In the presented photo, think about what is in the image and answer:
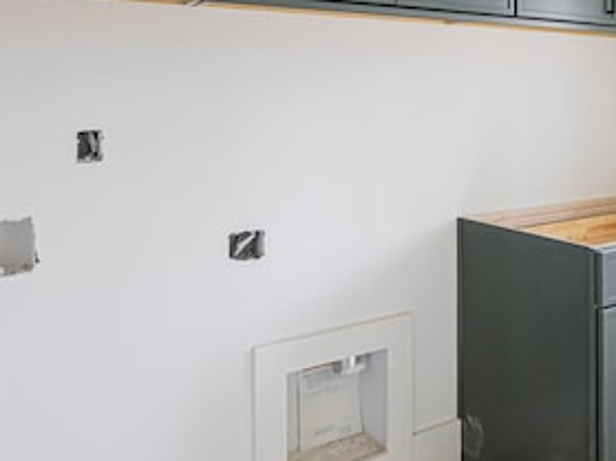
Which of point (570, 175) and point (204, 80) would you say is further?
point (570, 175)

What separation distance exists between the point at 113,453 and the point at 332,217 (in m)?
0.85

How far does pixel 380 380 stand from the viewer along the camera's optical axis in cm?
235

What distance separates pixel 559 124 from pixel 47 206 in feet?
5.82

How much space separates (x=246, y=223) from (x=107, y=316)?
0.42 metres

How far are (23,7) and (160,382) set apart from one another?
1.01 meters

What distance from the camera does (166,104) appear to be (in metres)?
1.92

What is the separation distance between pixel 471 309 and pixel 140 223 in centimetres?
113

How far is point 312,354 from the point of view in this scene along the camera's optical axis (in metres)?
2.19

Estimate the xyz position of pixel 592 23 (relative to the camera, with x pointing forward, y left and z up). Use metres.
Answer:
(2.10, -0.94, 0.69)

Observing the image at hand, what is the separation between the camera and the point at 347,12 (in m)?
1.74

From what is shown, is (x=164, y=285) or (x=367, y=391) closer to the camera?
(x=164, y=285)

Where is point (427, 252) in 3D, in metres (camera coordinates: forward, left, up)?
(2.36, -0.42, -0.07)

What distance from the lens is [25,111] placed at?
70.2 inches

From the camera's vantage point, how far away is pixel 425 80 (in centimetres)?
225

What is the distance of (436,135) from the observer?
230 cm

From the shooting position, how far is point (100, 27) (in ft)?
5.99

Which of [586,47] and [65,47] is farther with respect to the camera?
[586,47]

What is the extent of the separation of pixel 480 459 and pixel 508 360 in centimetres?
41

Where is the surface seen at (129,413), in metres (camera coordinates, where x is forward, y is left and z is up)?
(2.00, 0.45, -0.47)

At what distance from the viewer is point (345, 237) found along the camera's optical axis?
221 cm
